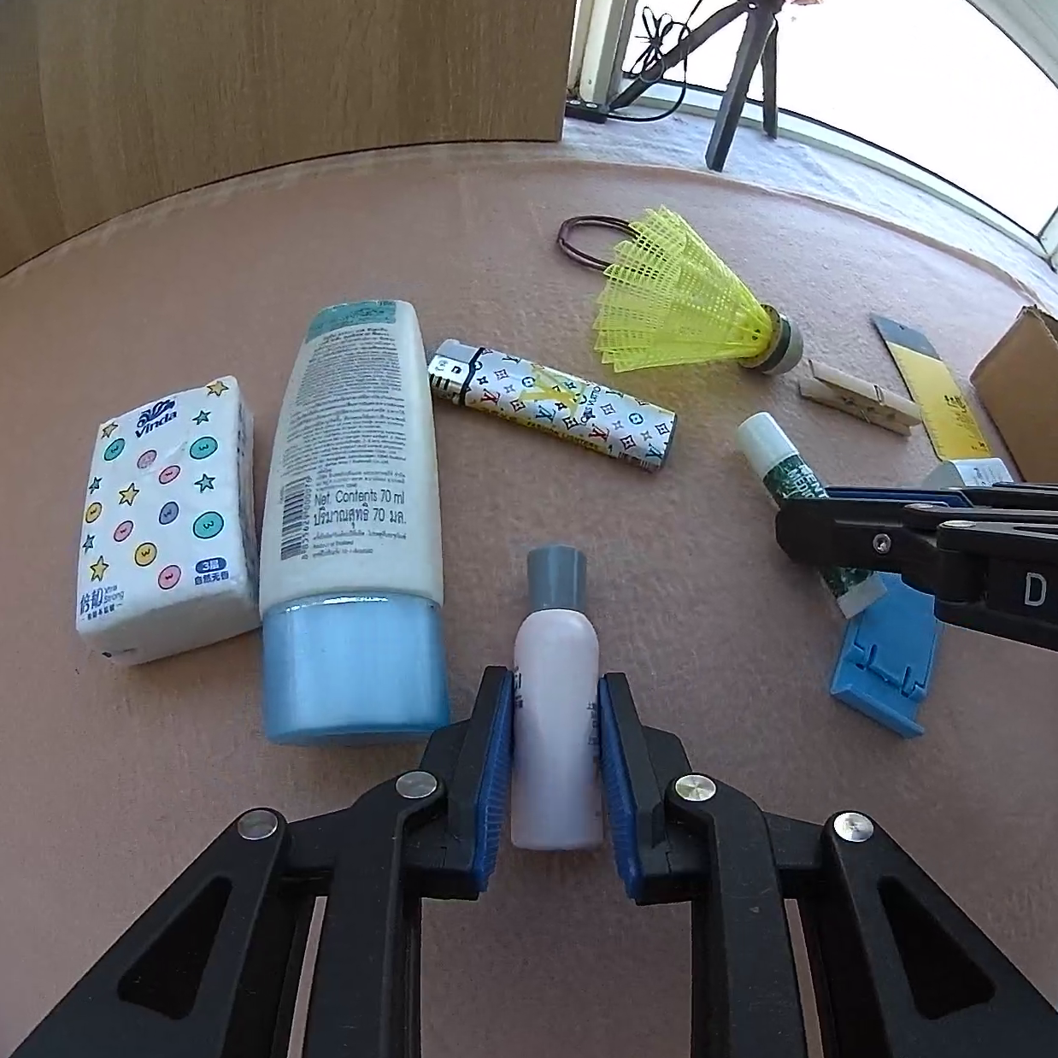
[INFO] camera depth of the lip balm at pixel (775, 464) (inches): 6.0
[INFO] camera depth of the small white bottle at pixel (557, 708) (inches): 4.4
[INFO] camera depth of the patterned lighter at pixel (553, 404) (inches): 6.2
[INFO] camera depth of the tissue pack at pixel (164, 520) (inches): 4.2
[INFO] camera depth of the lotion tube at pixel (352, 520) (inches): 4.4
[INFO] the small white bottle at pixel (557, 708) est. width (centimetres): 1.8
